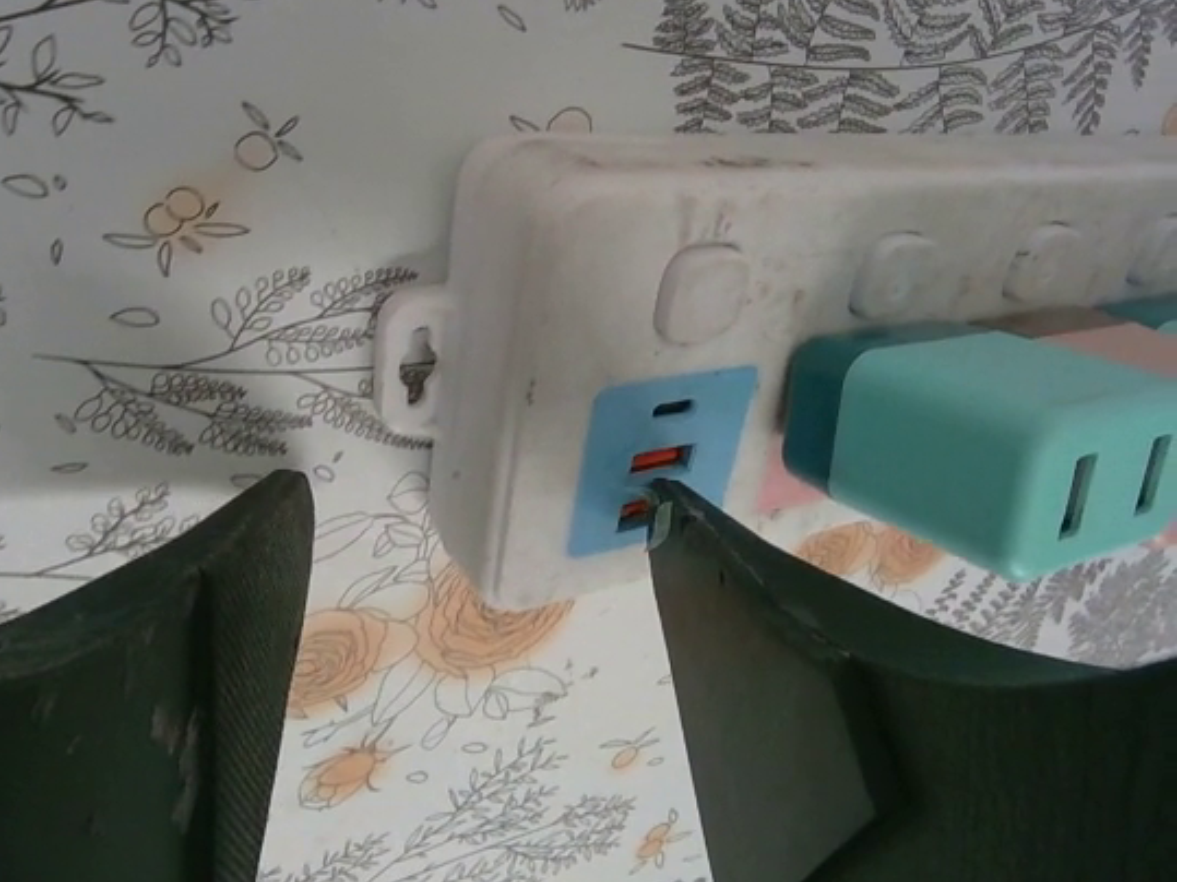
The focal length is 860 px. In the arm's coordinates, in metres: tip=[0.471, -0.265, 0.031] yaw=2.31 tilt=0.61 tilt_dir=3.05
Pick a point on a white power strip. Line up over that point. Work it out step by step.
White power strip: at (612, 260)
Where the gripper would land: (477, 491)
Offset right in the image ≈ 0.014 m
Offset up in the image ≈ 0.044 m
Image right, in the arm's axes = (cos(yaw), sin(yaw)) = (cos(2.31), sin(2.31)) = (-0.674, 0.739)
Image up, in the arm's axes = (-sin(yaw), cos(yaw)) = (-0.739, -0.674)
Move = offset right · image right + offset up · image up = 0.014 · (-0.674, 0.739) + 0.044 · (-0.739, -0.674) = (-0.042, -0.019) m
New position = tip + move = (0.471, -0.265) + (-0.042, -0.019) = (0.429, -0.284) m
Distance to move = √((-0.042)² + (-0.019)²) = 0.046 m
Lined up to begin with (within 0.02 m)? 0.046 ≥ 0.02, so no
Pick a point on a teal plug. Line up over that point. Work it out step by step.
Teal plug: at (1018, 453)
Where the gripper would land: (477, 491)
Offset right in the image ≈ 0.053 m
Offset up in the image ≈ 0.023 m
Image right, in the arm's axes = (cos(yaw), sin(yaw)) = (cos(2.31), sin(2.31)) = (-0.674, 0.739)
Image up, in the arm's axes = (-sin(yaw), cos(yaw)) = (-0.739, -0.674)
Move = offset right · image right + offset up · image up = 0.053 · (-0.674, 0.739) + 0.023 · (-0.739, -0.674) = (-0.053, 0.024) m
New position = tip + move = (0.471, -0.265) + (-0.053, 0.024) = (0.418, -0.241) m
Distance to move = √((-0.053)² + 0.024²) = 0.058 m
Lined up to begin with (within 0.02 m)? 0.058 ≥ 0.02, so no
